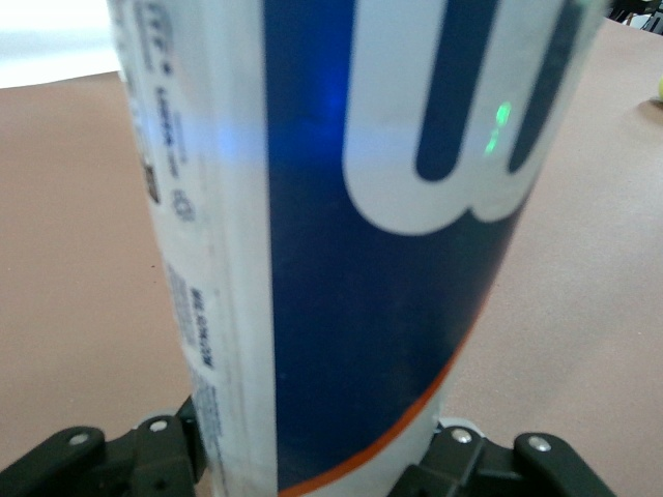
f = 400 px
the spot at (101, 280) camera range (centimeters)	24.3
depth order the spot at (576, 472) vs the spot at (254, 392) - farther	spot at (576, 472)
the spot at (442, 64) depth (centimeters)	4.7
